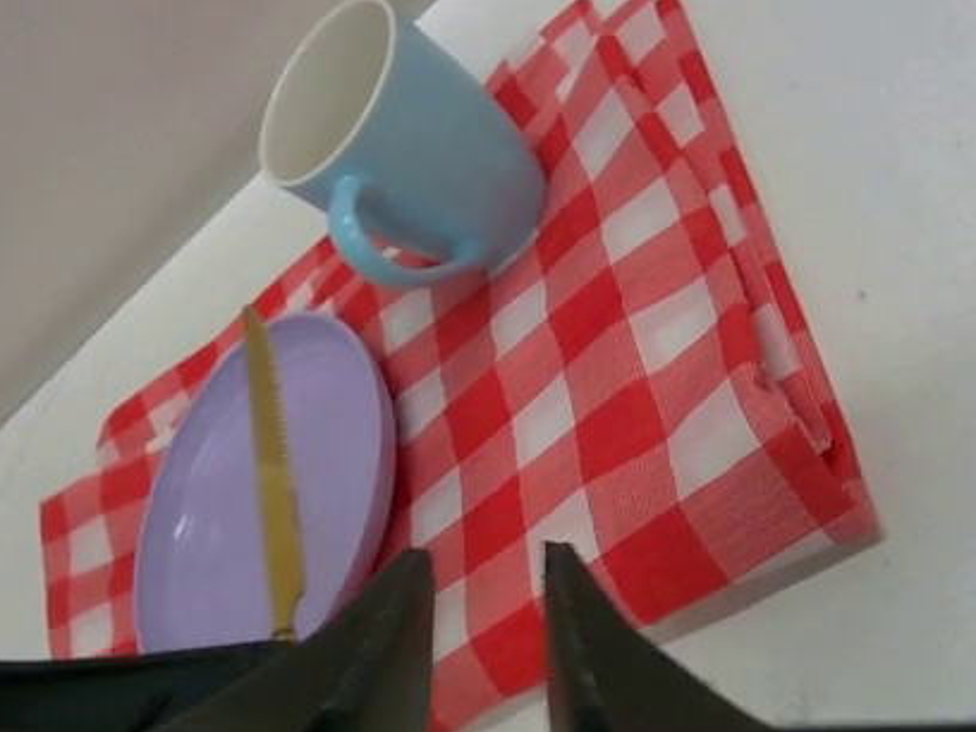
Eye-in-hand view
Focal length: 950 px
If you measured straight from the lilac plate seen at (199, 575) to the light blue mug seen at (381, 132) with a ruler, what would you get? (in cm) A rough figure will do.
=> 26
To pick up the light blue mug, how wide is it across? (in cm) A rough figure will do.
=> 12
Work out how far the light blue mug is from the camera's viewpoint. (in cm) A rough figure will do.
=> 34
